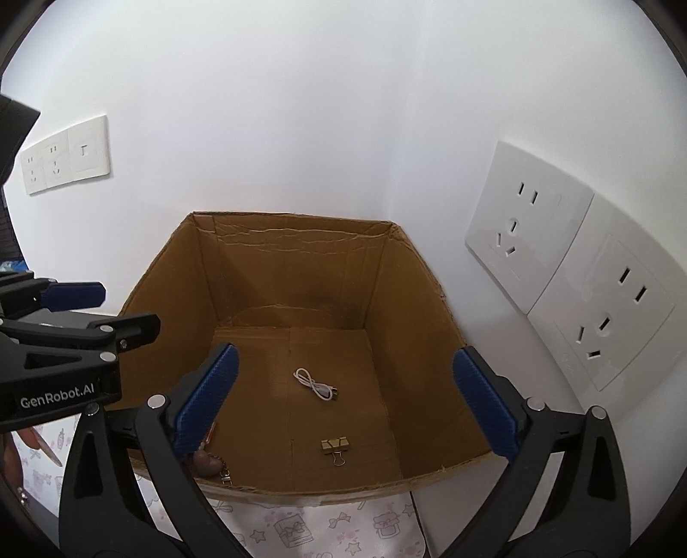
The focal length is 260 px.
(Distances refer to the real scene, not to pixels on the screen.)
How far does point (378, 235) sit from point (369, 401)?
0.23 m

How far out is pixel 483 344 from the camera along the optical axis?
0.18 metres

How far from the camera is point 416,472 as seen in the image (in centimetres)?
22.2

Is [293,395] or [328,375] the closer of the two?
[293,395]

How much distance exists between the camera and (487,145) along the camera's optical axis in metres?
0.16

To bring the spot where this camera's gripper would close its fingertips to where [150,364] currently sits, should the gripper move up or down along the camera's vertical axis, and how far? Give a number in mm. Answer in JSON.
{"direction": "down", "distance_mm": 52}

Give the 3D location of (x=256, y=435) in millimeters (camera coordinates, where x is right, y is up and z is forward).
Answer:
(-113, -209, 277)

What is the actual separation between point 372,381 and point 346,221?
0.23m

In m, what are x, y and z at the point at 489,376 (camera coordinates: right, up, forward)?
(0.052, -0.038, 0.080)

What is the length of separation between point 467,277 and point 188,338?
12.70 inches

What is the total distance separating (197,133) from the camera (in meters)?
0.24

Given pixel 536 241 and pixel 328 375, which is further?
pixel 328 375

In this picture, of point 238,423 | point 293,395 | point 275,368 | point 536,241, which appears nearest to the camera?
point 536,241

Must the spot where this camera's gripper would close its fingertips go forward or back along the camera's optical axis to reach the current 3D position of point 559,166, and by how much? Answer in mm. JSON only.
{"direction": "back", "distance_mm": 25}

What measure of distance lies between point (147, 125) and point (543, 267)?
1.331 ft

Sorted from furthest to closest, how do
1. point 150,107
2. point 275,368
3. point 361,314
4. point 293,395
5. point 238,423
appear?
point 361,314, point 275,368, point 293,395, point 238,423, point 150,107

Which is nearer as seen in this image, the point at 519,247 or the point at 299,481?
the point at 519,247

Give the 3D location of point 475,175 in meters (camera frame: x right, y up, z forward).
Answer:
(0.104, 0.076, 0.183)

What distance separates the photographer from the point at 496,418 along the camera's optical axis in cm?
6.6

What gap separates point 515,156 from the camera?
0.436 ft

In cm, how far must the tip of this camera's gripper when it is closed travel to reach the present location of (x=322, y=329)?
31.7

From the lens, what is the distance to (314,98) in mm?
250

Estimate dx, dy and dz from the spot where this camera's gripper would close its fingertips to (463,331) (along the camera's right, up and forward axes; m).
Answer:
(0.098, -0.014, 0.073)

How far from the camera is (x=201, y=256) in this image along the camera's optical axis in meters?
0.33

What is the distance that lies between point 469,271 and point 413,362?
12.5 cm

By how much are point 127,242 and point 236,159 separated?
0.23 m

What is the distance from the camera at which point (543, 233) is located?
118mm
